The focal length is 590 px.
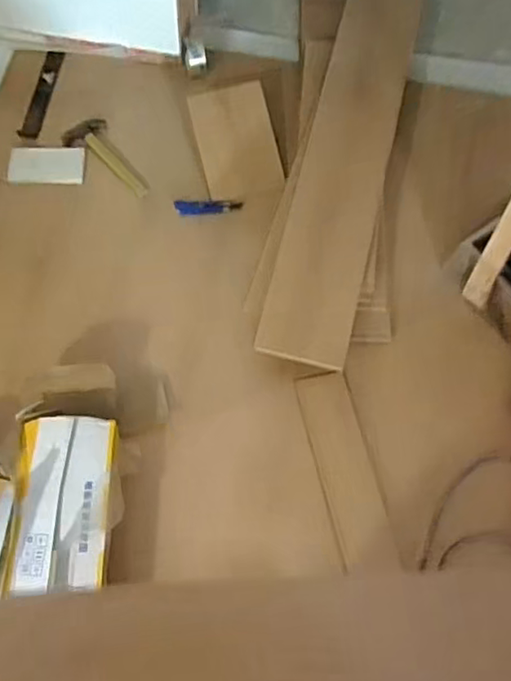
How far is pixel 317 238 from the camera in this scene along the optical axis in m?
1.365

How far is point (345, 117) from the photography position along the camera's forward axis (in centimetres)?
147.6

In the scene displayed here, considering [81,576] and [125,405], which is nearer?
[81,576]

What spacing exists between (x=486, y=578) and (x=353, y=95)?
1136 mm

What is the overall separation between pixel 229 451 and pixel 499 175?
918 millimetres

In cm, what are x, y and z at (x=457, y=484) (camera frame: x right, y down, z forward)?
(44.8, 32.6, 135.5)

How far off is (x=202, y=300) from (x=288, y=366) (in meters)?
0.262

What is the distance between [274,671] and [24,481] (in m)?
0.631

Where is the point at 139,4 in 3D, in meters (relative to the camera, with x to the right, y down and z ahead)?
(-0.290, -0.823, 1.510)

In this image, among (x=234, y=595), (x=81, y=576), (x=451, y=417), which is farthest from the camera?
(x=451, y=417)

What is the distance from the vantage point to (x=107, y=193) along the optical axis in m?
1.498

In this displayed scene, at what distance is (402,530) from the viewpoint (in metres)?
1.251

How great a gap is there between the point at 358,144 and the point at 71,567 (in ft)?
3.685

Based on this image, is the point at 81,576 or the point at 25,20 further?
the point at 25,20

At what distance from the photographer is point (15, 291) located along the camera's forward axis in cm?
138.6

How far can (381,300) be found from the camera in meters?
1.397

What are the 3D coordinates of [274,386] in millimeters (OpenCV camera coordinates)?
(40, 105, 1322)

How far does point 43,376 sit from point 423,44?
4.280 ft

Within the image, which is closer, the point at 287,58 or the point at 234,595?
the point at 234,595

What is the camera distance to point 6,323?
1.359m

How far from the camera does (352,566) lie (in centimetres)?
122.1

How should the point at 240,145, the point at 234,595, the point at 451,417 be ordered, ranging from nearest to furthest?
the point at 234,595 → the point at 451,417 → the point at 240,145

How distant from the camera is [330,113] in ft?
4.878
